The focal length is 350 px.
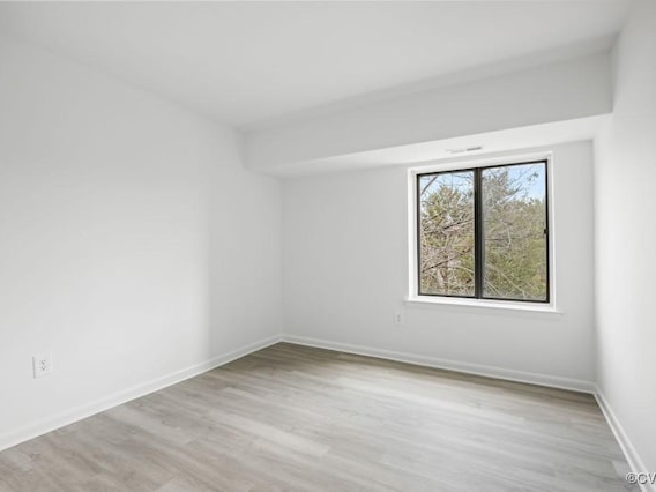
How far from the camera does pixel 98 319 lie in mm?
2564

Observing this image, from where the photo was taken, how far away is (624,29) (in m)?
2.04

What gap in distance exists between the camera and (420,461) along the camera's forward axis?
1.95 meters

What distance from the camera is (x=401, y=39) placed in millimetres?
2209

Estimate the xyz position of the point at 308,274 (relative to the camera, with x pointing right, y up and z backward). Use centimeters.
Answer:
(-23, -35, -427)

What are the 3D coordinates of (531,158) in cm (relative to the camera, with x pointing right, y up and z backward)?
(185, 79, -318)

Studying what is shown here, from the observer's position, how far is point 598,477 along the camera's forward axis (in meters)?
1.80

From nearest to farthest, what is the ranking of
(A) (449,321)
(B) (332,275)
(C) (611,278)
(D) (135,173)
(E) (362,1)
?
(E) (362,1) < (C) (611,278) < (D) (135,173) < (A) (449,321) < (B) (332,275)

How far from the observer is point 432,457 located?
6.51 feet

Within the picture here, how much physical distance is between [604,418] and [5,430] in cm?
381

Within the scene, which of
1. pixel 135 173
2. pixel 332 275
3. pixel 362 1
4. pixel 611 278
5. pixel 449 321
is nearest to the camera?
pixel 362 1

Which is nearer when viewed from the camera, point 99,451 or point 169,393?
point 99,451

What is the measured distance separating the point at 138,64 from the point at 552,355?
395cm

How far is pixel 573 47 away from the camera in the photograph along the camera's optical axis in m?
2.28

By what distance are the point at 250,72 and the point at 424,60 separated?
49.6 inches

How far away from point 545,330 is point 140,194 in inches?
141

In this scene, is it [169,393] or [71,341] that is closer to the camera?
[71,341]

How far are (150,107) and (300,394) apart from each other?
268cm

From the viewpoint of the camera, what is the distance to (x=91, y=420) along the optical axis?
2414mm

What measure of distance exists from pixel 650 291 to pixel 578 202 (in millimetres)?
1469

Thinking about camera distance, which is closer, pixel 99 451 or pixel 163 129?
pixel 99 451

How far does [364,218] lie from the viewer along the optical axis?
3885mm

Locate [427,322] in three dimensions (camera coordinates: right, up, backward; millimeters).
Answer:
(1005, -773, -3521)
